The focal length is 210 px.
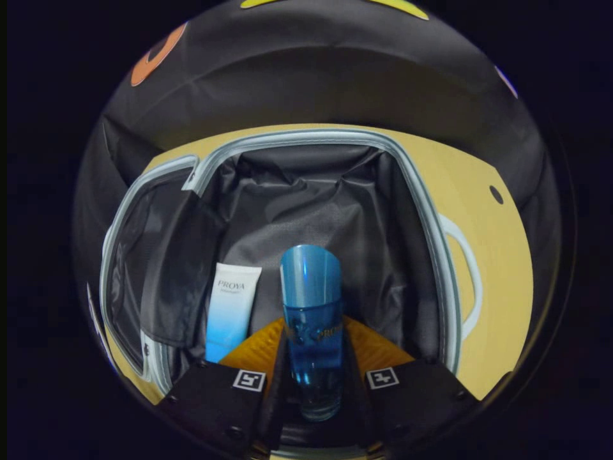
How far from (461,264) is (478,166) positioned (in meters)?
0.263

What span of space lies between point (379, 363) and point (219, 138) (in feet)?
1.696

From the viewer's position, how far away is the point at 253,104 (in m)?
0.362

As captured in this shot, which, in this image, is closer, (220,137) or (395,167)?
(395,167)

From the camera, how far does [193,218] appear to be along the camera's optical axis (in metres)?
0.173

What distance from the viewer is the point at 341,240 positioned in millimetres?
203

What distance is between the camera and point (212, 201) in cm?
20.7

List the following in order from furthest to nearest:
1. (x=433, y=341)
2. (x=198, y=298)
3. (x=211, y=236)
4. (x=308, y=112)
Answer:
(x=308, y=112) → (x=211, y=236) → (x=198, y=298) → (x=433, y=341)

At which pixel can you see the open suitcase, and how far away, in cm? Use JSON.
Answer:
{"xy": [416, 211], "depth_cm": 16.0}

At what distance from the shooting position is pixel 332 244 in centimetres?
20.1

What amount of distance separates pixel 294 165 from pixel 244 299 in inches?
6.99

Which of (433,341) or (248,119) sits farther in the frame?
(248,119)

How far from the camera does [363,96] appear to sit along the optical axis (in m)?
0.307

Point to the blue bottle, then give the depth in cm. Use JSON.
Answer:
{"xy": [311, 319], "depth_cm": 10.3}

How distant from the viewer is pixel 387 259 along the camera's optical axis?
0.186 m

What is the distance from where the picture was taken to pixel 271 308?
0.172 meters

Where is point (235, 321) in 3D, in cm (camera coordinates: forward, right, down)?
(16.2, -6.8, 9.6)

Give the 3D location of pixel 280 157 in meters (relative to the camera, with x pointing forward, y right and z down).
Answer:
(0.224, -0.032, -0.097)

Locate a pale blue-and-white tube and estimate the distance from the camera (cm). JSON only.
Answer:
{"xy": [229, 306], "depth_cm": 17.1}

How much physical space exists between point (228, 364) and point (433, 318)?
0.461 feet
